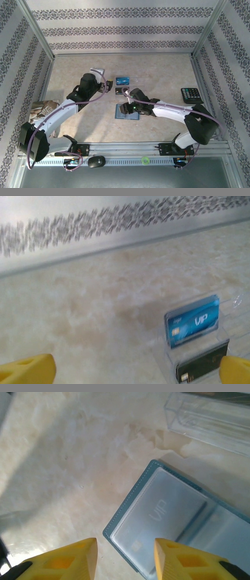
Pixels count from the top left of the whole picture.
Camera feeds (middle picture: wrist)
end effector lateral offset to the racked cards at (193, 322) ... Right: 3 inches
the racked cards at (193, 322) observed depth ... 9 inches
